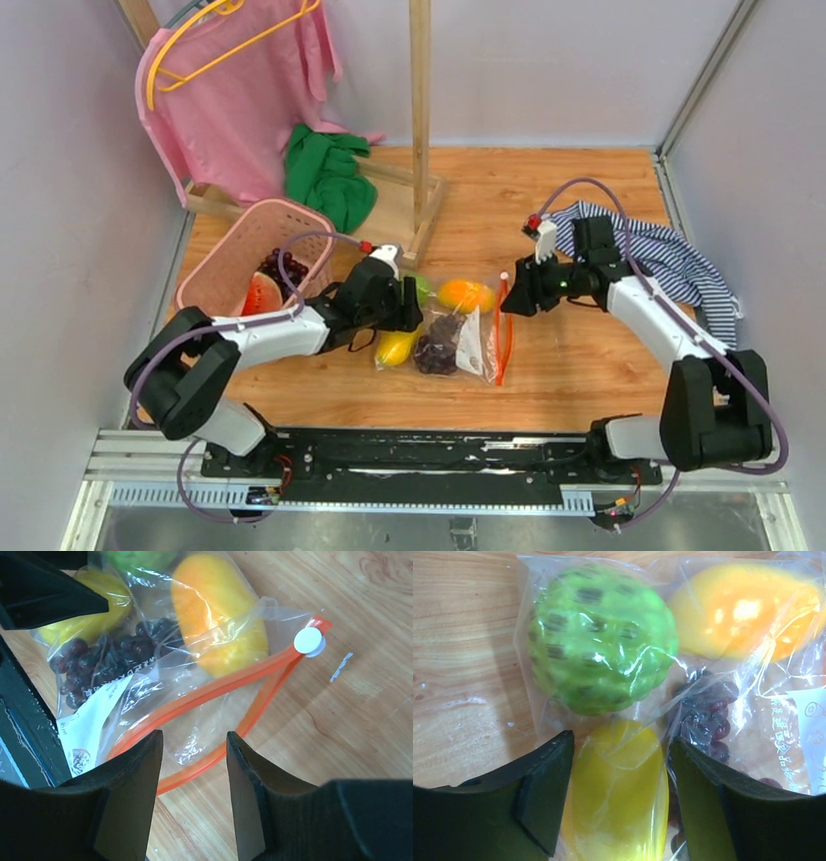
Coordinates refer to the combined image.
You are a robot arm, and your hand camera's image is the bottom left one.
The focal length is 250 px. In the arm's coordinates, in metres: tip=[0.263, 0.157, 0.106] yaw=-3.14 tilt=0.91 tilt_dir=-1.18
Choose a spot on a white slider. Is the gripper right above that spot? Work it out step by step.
White slider: at (308, 641)
Where the gripper would land: (240, 721)
Error right in the picture: about 0.061 m
Error up in the picture: about 0.057 m
Picture right, in the arm's axes = (cos(yaw), sin(yaw)) = (cos(-3.14), sin(-3.14)) = (-1.000, -0.002)
Picture up, in the arm's axes = (-sin(yaw), cos(yaw)) = (0.002, -1.000)
Move = error right * picture right + error up * picture up = 0.061 * (-1.000, -0.002) + 0.057 * (0.002, -1.000) = (-0.061, -0.057) m
New position = tip + move = (0.263, 0.157) + (-0.061, -0.057) = (0.202, 0.100) m
Distance to move = sqrt((-0.061)^2 + (-0.057)^2) = 0.083 m
Lined up (within 0.02 m)? 0.083 >= 0.02, so no
